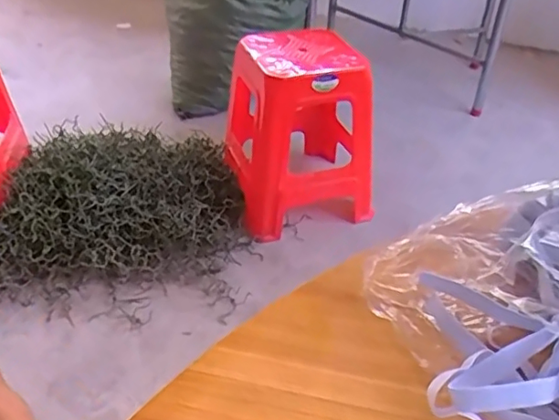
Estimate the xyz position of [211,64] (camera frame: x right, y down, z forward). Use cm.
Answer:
(-24.8, -53.2, 209.1)

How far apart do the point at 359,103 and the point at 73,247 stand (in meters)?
0.81

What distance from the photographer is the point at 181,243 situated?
148.4 centimetres

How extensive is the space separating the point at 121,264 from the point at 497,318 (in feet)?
3.90

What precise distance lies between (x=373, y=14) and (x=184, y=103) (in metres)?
1.03

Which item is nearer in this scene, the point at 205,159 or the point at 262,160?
the point at 262,160

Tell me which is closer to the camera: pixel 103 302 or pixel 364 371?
pixel 364 371

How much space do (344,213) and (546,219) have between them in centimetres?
130.9

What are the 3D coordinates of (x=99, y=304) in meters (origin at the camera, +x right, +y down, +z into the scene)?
(-0.428, 0.224, 1.359)

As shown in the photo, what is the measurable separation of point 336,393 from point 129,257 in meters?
1.18

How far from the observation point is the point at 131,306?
135.0cm

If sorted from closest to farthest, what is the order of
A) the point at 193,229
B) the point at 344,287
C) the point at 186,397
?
the point at 186,397
the point at 344,287
the point at 193,229

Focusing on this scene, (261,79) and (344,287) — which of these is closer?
(344,287)

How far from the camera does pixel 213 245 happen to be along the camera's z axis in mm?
1502

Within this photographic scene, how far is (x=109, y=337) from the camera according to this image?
1292 mm

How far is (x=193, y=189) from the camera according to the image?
158.2 centimetres

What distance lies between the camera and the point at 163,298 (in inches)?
55.03

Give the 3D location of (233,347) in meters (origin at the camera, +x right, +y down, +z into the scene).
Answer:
(-0.028, 0.083, 0.348)

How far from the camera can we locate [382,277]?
1.271 feet

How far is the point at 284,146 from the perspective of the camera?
4.779 ft

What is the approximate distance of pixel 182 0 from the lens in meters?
2.12

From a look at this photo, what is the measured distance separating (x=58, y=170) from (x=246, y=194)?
50.3 cm

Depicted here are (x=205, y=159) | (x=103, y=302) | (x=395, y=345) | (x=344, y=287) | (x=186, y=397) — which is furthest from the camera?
(x=205, y=159)
